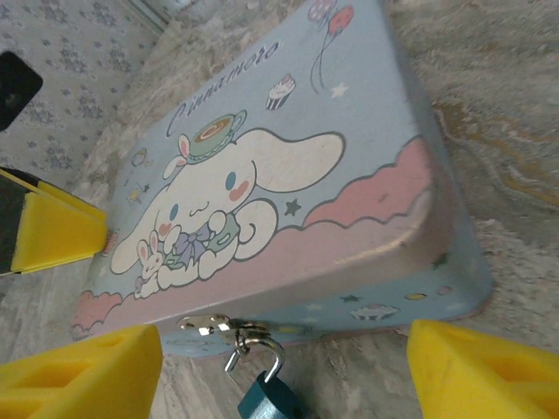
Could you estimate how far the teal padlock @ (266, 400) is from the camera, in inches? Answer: 5.4in
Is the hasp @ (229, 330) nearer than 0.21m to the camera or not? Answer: yes
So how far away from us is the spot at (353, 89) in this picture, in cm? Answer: 10.6cm
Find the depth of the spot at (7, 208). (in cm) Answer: 14.8cm
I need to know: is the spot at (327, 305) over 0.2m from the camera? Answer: no
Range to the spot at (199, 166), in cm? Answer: 15.1cm
